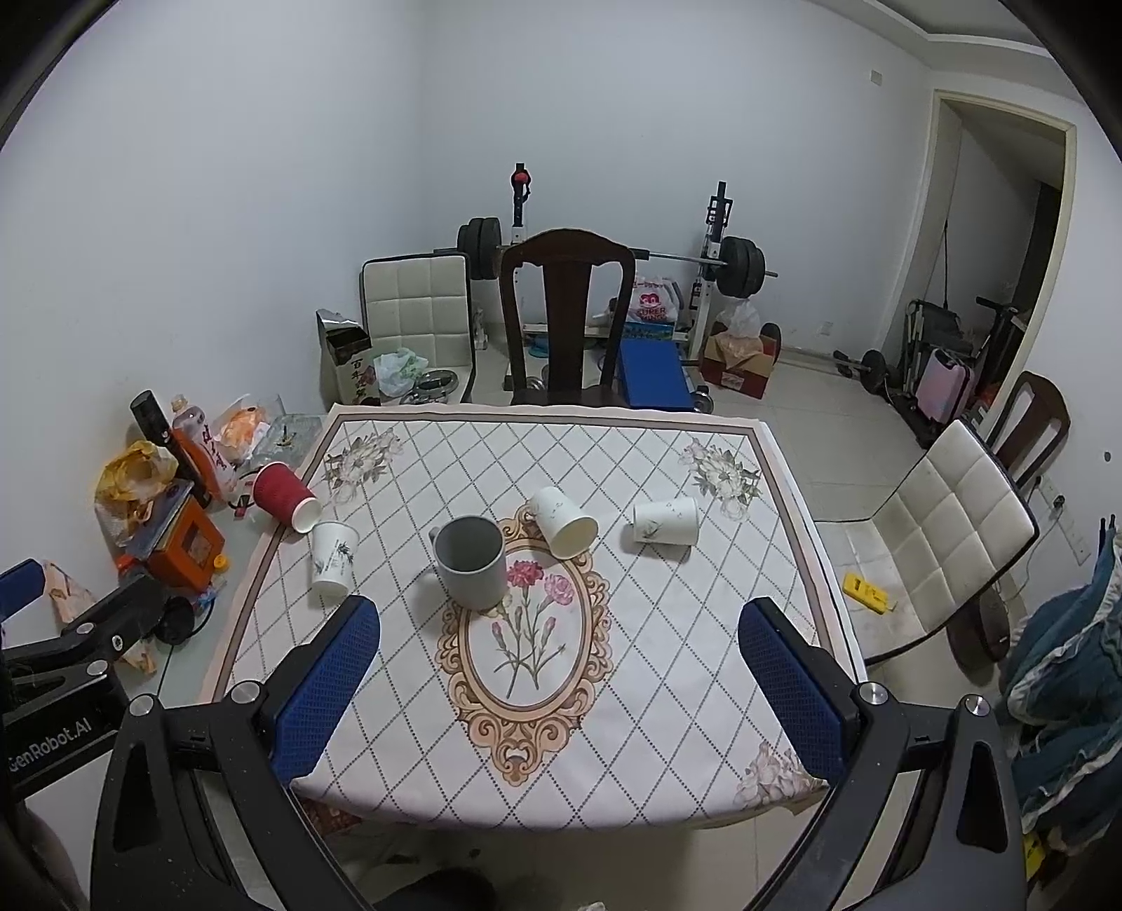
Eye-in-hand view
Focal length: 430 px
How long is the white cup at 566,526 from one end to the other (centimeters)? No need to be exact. 10 centimeters
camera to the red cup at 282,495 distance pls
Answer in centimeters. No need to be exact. 58 centimeters
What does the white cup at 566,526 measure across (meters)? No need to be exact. 0.06 meters
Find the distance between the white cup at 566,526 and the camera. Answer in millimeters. 560 millimeters
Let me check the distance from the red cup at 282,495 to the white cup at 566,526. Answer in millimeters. 442 millimeters
